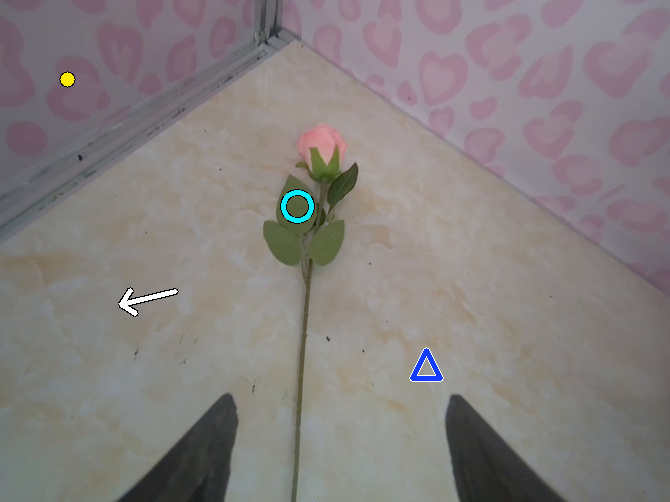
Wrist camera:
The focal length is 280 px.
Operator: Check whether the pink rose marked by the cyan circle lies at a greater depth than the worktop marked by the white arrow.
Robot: Yes
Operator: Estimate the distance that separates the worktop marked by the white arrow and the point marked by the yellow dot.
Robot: Estimated: 23cm.
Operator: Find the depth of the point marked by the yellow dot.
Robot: Looks like 29cm.
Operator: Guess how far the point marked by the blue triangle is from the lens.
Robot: I'd estimate 28cm.
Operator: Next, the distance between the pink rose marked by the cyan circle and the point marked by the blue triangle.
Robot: It comes to 20cm.
